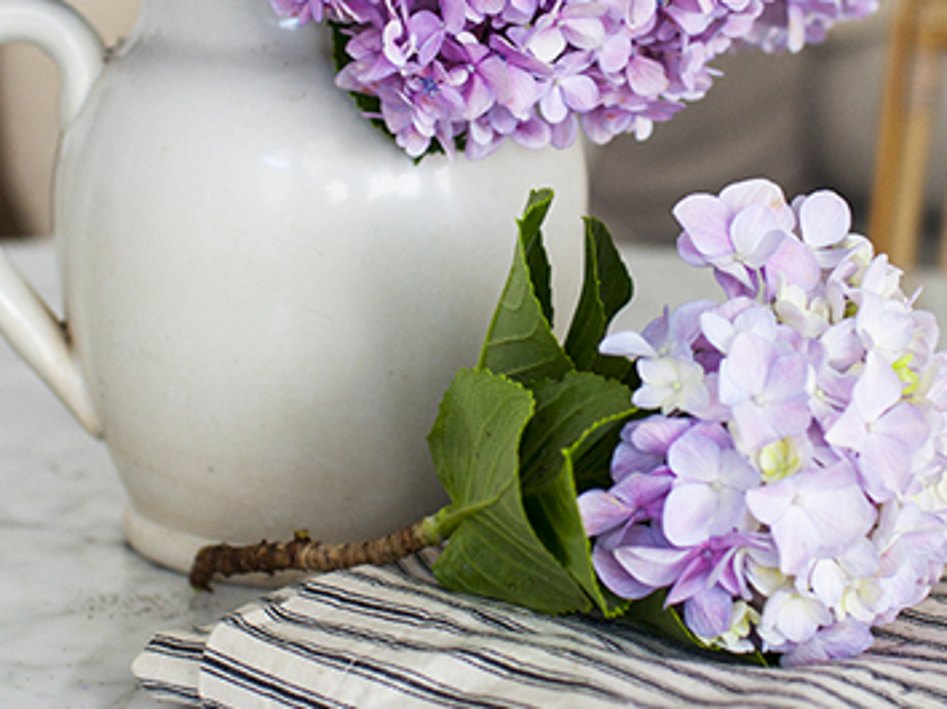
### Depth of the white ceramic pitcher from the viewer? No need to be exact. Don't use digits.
seventy-four centimetres

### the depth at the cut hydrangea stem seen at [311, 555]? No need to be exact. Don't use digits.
seventy-two centimetres

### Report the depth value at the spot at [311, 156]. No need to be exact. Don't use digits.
seventy-four centimetres

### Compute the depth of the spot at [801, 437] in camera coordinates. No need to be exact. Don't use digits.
sixty-two centimetres

